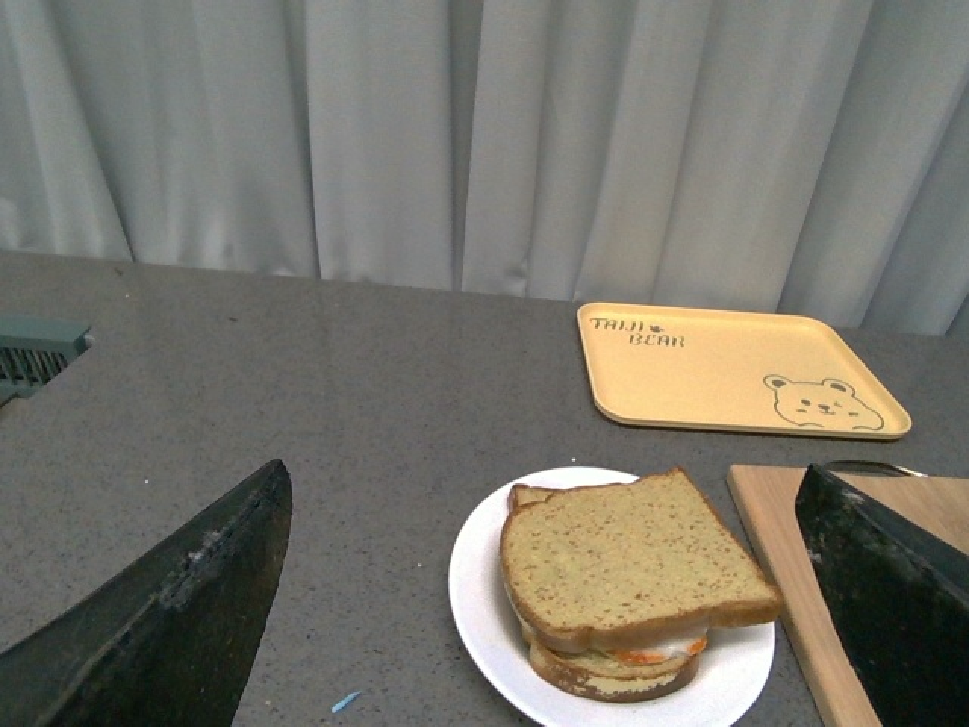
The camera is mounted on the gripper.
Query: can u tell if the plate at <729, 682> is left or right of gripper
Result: right
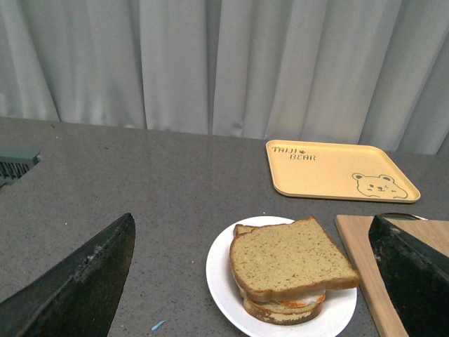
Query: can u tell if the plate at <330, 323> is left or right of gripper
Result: right
